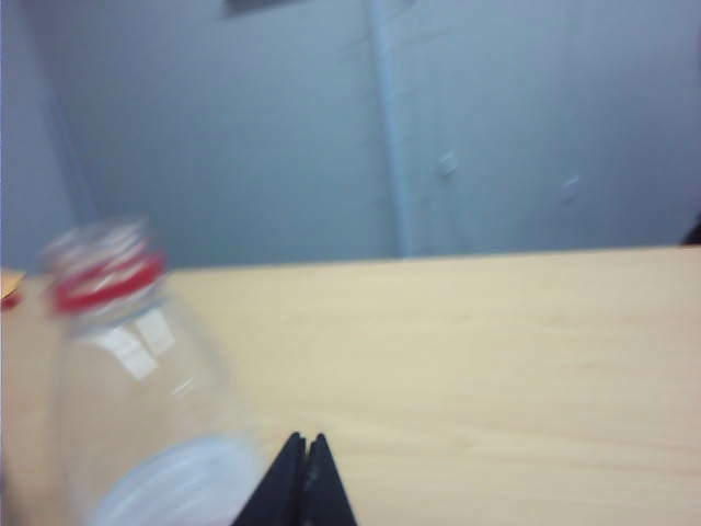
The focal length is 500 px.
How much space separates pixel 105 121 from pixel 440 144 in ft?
4.748

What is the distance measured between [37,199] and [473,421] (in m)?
2.310

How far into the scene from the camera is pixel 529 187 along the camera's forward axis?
1.722m

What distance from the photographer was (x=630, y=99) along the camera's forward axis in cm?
153.3

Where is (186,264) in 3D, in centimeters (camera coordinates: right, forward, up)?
(-78.6, 230.7, -1.5)

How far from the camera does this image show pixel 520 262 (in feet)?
2.166

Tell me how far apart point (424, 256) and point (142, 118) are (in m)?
1.305

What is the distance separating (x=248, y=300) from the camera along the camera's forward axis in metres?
0.696

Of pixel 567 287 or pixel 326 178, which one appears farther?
pixel 326 178

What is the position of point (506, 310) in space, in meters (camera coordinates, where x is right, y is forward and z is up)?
(0.163, 0.542, -0.053)

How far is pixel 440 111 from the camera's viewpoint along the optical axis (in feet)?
5.756

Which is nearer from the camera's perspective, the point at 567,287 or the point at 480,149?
the point at 567,287

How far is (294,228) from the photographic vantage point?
2091 mm

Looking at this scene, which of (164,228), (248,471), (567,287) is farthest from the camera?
(164,228)

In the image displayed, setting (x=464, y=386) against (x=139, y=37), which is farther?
(x=139, y=37)

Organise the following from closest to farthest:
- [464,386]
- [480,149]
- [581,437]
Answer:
[581,437]
[464,386]
[480,149]

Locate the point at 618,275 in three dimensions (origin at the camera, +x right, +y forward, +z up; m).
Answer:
(0.299, 0.574, -0.016)

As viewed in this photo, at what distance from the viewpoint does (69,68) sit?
6.960 ft

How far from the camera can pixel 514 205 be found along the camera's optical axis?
1760mm

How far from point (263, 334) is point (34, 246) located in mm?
1997

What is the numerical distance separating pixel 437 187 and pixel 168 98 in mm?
1145

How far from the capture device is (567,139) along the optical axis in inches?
64.18

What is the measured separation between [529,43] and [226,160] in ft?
3.992
